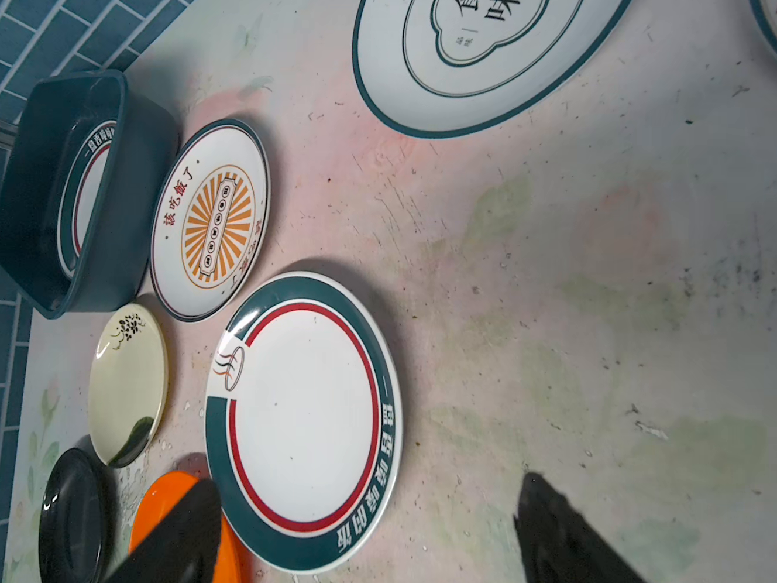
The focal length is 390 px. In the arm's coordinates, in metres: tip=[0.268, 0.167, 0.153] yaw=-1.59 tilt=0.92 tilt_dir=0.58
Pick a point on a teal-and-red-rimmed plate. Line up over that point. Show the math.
Teal-and-red-rimmed plate: pixel (303, 420)
Where the gripper would land: (519, 431)
Error right in the picture ≈ -0.150 m
Error up in the picture ≈ -0.003 m
Picture right, in the arm's axes = (cos(yaw), sin(yaw)) = (cos(-1.59), sin(-1.59)) = (-0.019, -1.000)
Picture up, in the arm's axes = (-sin(yaw), cos(yaw)) = (1.000, -0.019)
Move = error right × picture right + error up × picture up = -0.150 × (-0.019, -1.000) + (-0.003) × (1.000, -0.019) = (0.000, 0.150) m
Target = tip + move = (0.268, 0.167) + (0.000, 0.150) = (0.268, 0.317) m
Length of the move = √(0.000² + 0.150²) = 0.150 m
Lined up already (within 0.02 m)? 0.150 ≥ 0.02, so no
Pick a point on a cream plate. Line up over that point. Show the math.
Cream plate: pixel (127, 388)
Where the gripper would land: (519, 431)
Error right in the picture ≈ -0.403 m
Error up in the picture ≈ 0.014 m
Picture right, in the arm's axes = (cos(yaw), sin(yaw)) = (cos(-1.59), sin(-1.59)) = (-0.019, -1.000)
Picture up, in the arm's axes = (-sin(yaw), cos(yaw)) = (1.000, -0.019)
Move = error right × picture right + error up × picture up = -0.403 × (-0.019, -1.000) + 0.014 × (1.000, -0.019) = (0.022, 0.403) m
Target = tip + move = (0.268, 0.167) + (0.022, 0.403) = (0.290, 0.570) m
Length of the move = √(0.022² + 0.403²) = 0.404 m
Lined up already (within 0.02 m)? 0.404 ≥ 0.02, so no
